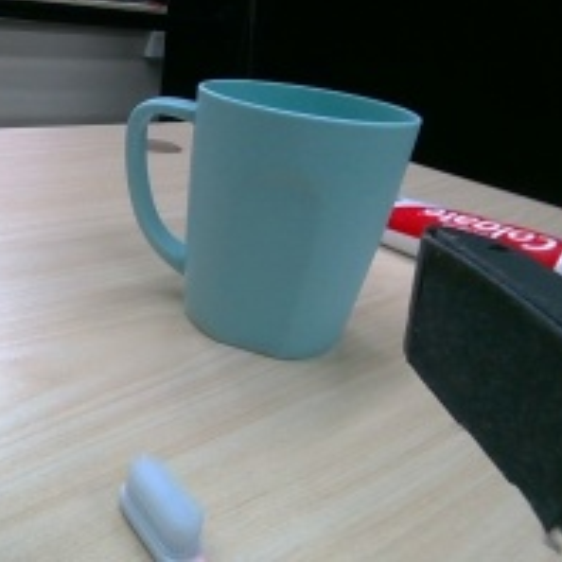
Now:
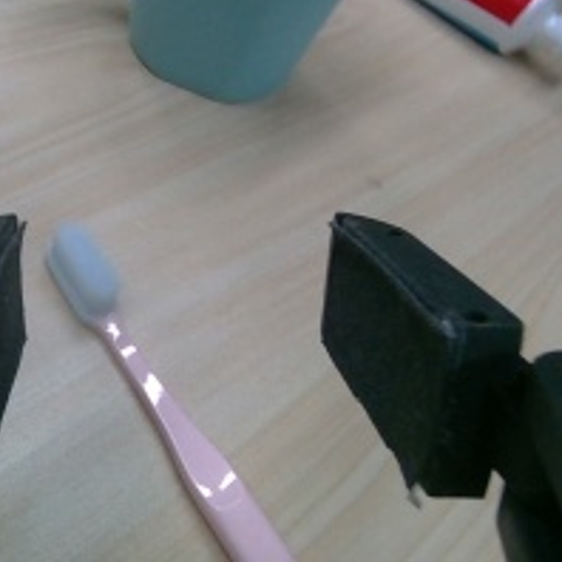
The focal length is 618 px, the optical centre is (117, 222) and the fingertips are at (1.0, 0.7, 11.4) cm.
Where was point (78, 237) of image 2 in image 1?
[153, 471]
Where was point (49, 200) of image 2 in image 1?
[120, 448]
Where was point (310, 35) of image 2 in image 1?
[355, 291]
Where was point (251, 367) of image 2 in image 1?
out of view
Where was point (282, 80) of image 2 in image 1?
[337, 339]
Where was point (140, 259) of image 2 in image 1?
[222, 504]
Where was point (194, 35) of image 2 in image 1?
[246, 294]
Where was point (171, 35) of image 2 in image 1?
[223, 298]
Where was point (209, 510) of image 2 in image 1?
out of view
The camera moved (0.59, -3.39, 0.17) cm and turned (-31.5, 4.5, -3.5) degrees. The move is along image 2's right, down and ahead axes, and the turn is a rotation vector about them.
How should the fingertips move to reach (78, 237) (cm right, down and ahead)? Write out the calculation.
In image 1: (153, 471)
Lens distortion: small
With the camera's turn undone = (153, 471) rotated by (31.5, -4.5, 3.5) degrees = (98, 118)
Parallax in y = 118 − 237 = -119 px
Pixels from centre = 118 − 222 = -104 px
Depth = (focal length × move down − pixels from centre × move ahead) / parallax = (618 × (-3.39) − (-104) × 0.17) / (-119) = (-2095.02 − (-17.68)) / (-119) = -2077.34 / (-119) = 17.5 cm
Right of the camera = (x − centre x) × depth / focal length = (78 − 117) × 17.5 / 618 = -1.1 cm
Down from the camera = (y − centre y) × depth / focal length = (237 − 222) × 17.5 / 618 = 0.4 cm
Offset = (right, down, depth) − fingertips = (-1.1, 0.4, 17.5) − (1.0, 0.7, 11.4) = (-2.1, -0.3, 6.1) cm
Between the fingers? no
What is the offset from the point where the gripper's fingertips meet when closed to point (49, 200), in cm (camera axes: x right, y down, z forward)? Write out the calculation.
In image 1: (120, 448)
Lens distortion: small
With the camera's turn undone = (120, 448) rotated by (31.5, -4.5, 3.5) degrees = (68, 96)
Parallax in y = 96 − 200 = -104 px
Pixels from centre = 96 − 222 = -126 px
Depth = (focal length × move down − pixels from centre × move ahead) / parallax = (618 × (-3.39) − (-126) × 0.17) / (-104) = (-2095.02 − (-21.42)) / (-104) = -2073.6 / (-104) = 19.9 cm
Right of the camera = (x − centre x) × depth / focal length = (49 − 117) × 19.9 / 618 = -2.2 cm
Down from the camera = (y − centre y) × depth / focal length = (200 − 222) × 19.9 / 618 = -0.7 cm
Offset = (right, down, depth) − fingertips = (-2.2, -0.7, 19.9) − (1.0, 0.7, 11.4) = (-3.2, -1.4, 8.5) cm
Between the fingers? no
